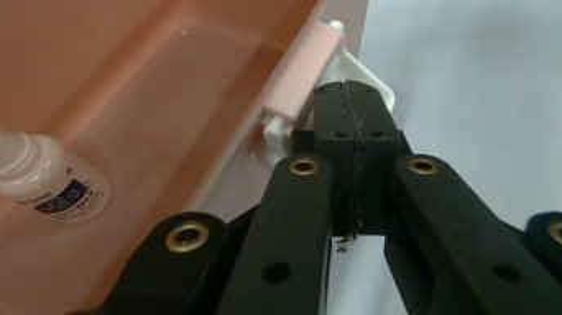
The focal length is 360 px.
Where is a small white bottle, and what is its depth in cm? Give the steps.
Location: (41, 181)
Opposite edges: (21, 203), (52, 138)
Span in the image = √((52 − 21)² + (203 − 138)²) = 72 px
True span ≈ 3.0 cm
Depth = focal length × true span / span in the image = 360 × 3.0 / 72 = 15.0 cm
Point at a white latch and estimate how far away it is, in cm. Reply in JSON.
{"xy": [304, 82], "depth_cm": 8.2}
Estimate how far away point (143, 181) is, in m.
0.208
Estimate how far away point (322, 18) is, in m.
0.099
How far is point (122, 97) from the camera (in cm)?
23.8
